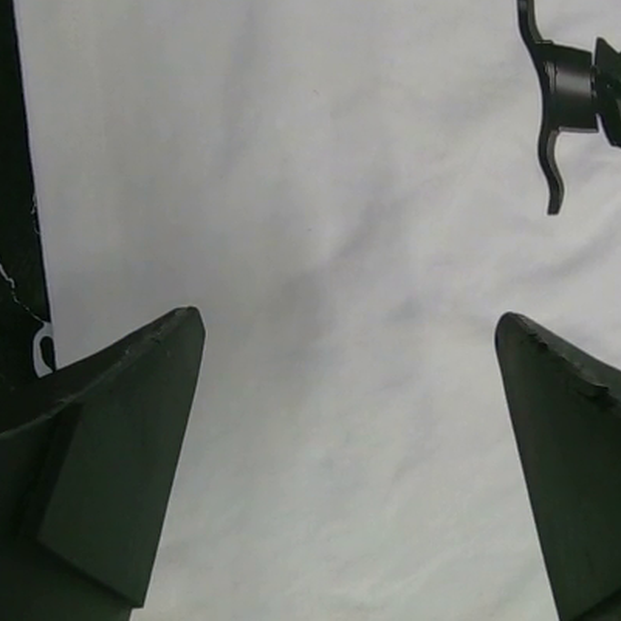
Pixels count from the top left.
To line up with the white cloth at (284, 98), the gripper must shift left.
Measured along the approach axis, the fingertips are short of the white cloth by 9.4 centimeters.
